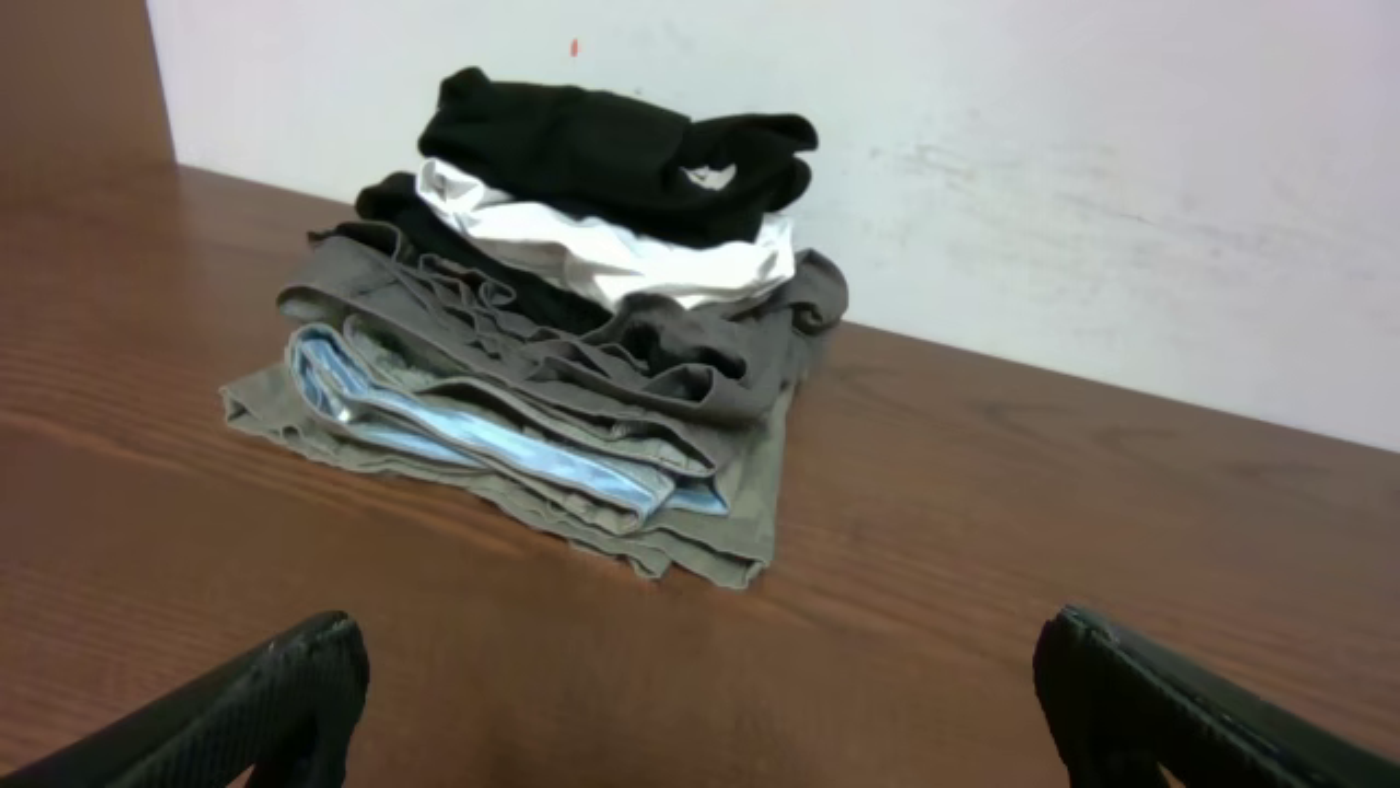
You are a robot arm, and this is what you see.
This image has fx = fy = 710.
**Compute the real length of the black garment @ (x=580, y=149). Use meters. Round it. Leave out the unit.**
0.23

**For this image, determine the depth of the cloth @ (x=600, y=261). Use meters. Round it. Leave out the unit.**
0.36

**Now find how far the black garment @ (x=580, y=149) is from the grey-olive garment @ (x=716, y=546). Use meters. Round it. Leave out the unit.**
0.23

